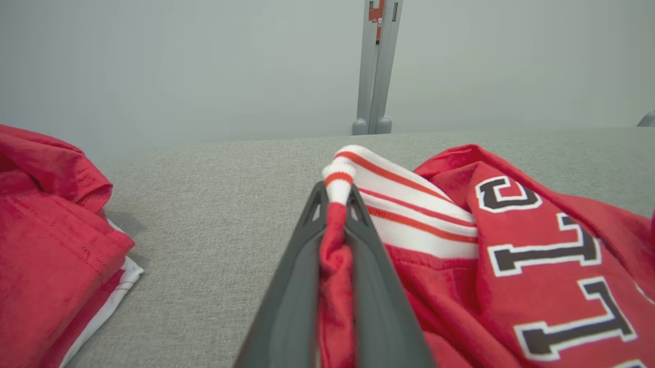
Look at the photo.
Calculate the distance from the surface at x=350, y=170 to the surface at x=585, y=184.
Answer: approximately 316mm
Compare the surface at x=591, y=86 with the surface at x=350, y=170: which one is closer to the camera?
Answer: the surface at x=350, y=170
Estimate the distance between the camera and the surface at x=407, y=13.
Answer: approximately 508mm
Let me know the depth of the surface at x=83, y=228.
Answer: approximately 156mm
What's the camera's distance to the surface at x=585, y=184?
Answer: approximately 259mm
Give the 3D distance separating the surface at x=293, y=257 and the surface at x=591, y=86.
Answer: approximately 971mm
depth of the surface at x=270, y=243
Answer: approximately 202mm
